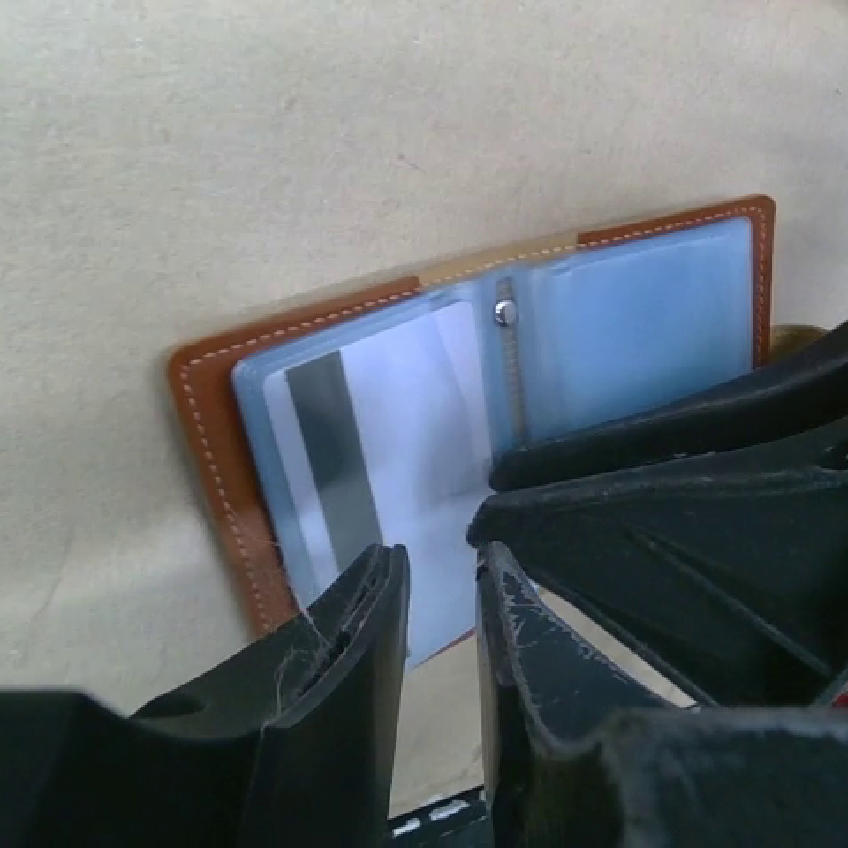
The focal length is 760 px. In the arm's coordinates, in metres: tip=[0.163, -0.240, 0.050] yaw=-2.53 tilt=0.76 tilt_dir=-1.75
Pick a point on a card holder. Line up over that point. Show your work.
Card holder: at (553, 334)
Going straight down, the gripper lands at: (362, 499)
Error right in the image ≈ 0.050 m
Error up in the image ≈ 0.033 m
Image right, in the arm's axes = (cos(yaw), sin(yaw)) = (cos(-2.53), sin(-2.53)) = (-0.819, -0.574)
Image up, in the arm's axes = (-sin(yaw), cos(yaw)) = (0.574, -0.819)
Move = error right · image right + error up · image up = 0.050 · (-0.819, -0.574) + 0.033 · (0.574, -0.819) = (-0.022, -0.056) m
New position = tip + move = (0.163, -0.240) + (-0.022, -0.056) = (0.141, -0.296) m
Length of the move = √((-0.022)² + (-0.056)²) = 0.060 m
Lined up to begin with (within 0.02 m)? 0.060 ≥ 0.02, so no
